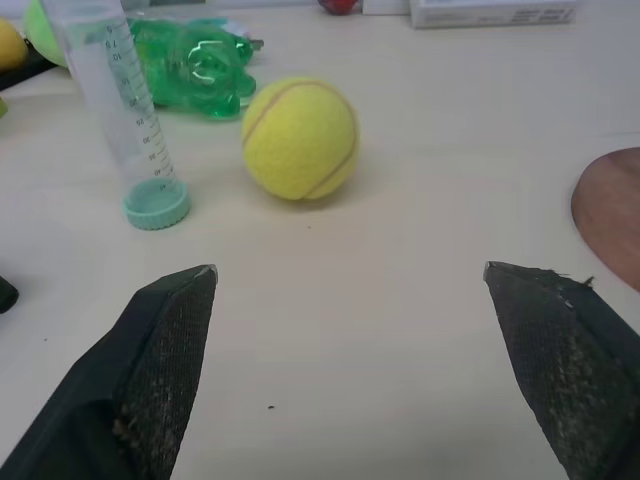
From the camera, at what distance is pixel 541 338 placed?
7.7 centimetres

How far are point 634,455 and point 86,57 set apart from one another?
20.4cm

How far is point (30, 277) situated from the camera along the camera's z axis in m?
0.190

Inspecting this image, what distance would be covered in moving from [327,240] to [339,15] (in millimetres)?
421

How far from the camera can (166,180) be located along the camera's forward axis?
20.5 centimetres

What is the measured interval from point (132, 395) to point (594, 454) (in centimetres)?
7.4

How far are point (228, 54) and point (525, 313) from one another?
26.2 cm

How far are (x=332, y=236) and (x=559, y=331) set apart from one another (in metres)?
0.141

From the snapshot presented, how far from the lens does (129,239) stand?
8.24 inches

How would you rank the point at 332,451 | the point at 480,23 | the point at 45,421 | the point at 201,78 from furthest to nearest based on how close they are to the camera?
1. the point at 480,23
2. the point at 201,78
3. the point at 332,451
4. the point at 45,421

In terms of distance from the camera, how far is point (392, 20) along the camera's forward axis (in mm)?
487

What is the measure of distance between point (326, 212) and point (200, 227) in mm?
69

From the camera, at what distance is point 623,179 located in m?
0.212

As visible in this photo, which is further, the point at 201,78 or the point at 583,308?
the point at 201,78

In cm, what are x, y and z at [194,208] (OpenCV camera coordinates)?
(-7.2, -1.9, 22.6)

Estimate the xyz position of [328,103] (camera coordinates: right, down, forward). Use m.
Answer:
(0.004, -0.068, 0.194)

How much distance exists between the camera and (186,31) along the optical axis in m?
0.273

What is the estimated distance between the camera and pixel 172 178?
0.686 feet

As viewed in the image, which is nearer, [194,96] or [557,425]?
[557,425]

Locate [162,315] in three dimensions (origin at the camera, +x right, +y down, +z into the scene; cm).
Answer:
(-2.8, 1.3, 7.1)

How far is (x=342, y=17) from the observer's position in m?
0.502

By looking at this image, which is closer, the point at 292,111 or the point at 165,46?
the point at 292,111

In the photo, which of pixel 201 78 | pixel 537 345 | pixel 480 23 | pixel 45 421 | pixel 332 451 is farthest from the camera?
pixel 480 23
